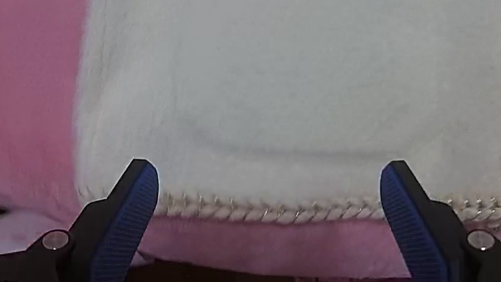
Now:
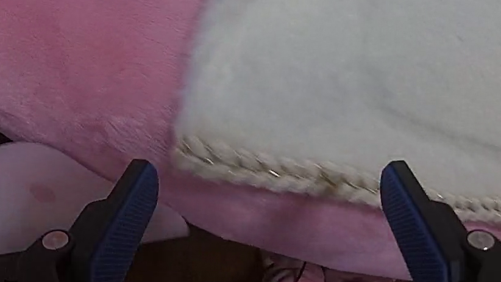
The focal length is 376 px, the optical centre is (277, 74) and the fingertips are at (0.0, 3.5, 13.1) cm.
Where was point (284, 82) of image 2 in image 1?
[124, 142]
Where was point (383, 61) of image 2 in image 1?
[193, 109]
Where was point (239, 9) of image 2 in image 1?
[95, 99]
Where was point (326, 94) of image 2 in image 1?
[154, 143]
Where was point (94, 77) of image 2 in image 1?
[35, 162]
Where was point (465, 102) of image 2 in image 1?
[281, 122]
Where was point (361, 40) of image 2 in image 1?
[173, 98]
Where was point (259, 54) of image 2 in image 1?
[110, 126]
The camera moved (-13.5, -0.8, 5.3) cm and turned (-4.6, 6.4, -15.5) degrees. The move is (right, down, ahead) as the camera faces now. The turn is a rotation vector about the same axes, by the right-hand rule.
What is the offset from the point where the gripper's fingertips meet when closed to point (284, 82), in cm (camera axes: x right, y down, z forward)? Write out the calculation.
In image 1: (124, 142)
Lens distortion: large, but it mostly cancels out here
Without the rotation = (124, 142) rotated by (4.6, -6.4, 15.5) degrees = (65, 63)
Disparity in x = 65 - 284 = -219 px
Pixels from centre = 65 - 277 = -212 px
Depth = (focal length · move right - pixels from centre · move ahead) / disparity = (376 · (-13.5) - (-212) · 5.3) / (-219) = (-5076 - (-1123.6)) / (-219) = -3952.4 / (-219) = 18.0 cm
Right of the camera = (x - centre x) · depth / focal length = (284 - 277) · 18.0 / 376 = 0.3 cm
Down from the camera = (y - centre y) · depth / focal length = (82 - 74) · 18.0 / 376 = 0.4 cm
From the fingertips = (right, down, depth) - fingertips = (0.3, 0.4, 18.0) - (0.0, 3.5, 13.1) = (0.3, -3.1, 4.9) cm
Between the fingers? no
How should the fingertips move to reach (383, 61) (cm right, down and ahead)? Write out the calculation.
In image 1: (193, 109)
Lens distortion: small
Without the rotation = (193, 109) rotated by (4.6, -6.4, 15.5) degrees = (146, 50)
Disparity in x = 146 - 383 = -237 px
Pixels from centre = 146 - 277 = -131 px
Depth = (focal length · move right - pixels from centre · move ahead) / disparity = (376 · (-13.5) - (-131) · 5.3) / (-237) = (-5076 - (-694.3)) / (-237) = -4381.7 / (-237) = 18.5 cm
Right of the camera ≈ 5.4 cm
Down from the camera ≈ -0.6 cm
From the fingertips = (right, down, depth) - fingertips = (5.4, -0.6, 18.5) - (0.0, 3.5, 13.1) = (5.4, -4.1, 5.4) cm
Between the fingers? no
